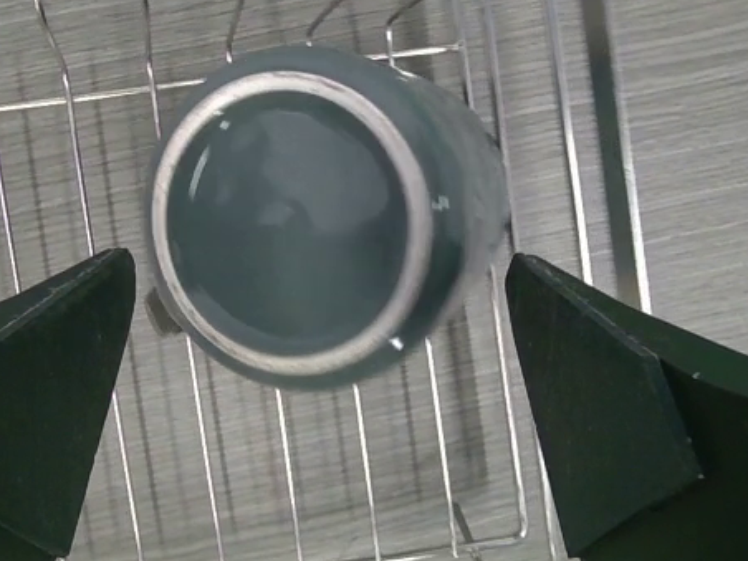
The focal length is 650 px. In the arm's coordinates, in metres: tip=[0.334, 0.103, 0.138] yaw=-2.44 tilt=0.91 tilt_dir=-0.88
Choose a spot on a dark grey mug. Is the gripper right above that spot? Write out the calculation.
Dark grey mug: at (328, 210)
Where the gripper would land: (316, 271)
Error right in the picture ≈ 0.002 m
Error up in the picture ≈ 0.014 m
Picture right, in the arm's axes = (cos(yaw), sin(yaw)) = (cos(-2.44), sin(-2.44)) = (-0.764, -0.645)
Picture up, in the arm's axes = (-sin(yaw), cos(yaw)) = (0.645, -0.764)
Move = error right × picture right + error up × picture up = 0.002 × (-0.764, -0.645) + 0.014 × (0.645, -0.764) = (0.008, -0.012) m
Target = tip + move = (0.334, 0.103) + (0.008, -0.012) = (0.342, 0.091) m
Distance to move = √(0.008² + (-0.012)²) = 0.014 m
Lined up (within 0.02 m)? 0.014 < 0.02, so yes
